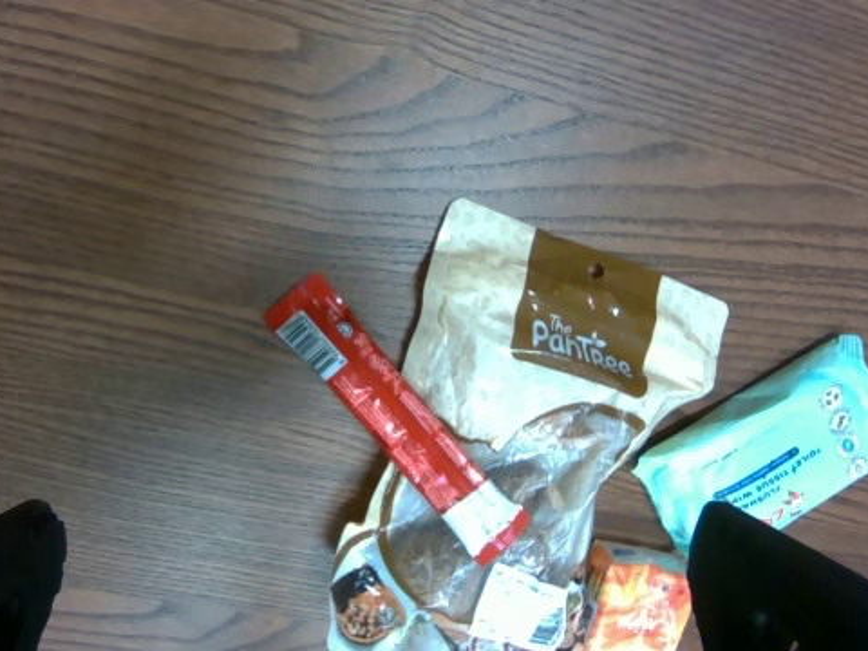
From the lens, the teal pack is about 11.5 inches away.
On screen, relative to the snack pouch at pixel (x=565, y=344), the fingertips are lower.
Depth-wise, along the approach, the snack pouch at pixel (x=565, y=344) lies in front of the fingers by 6.5 inches.
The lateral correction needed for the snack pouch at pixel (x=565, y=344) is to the right.
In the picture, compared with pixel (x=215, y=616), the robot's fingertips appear higher.
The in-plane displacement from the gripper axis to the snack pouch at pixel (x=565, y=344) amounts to 3.5 inches to the right and 2.0 inches down.
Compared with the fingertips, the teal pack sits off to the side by 8.5 inches to the right.
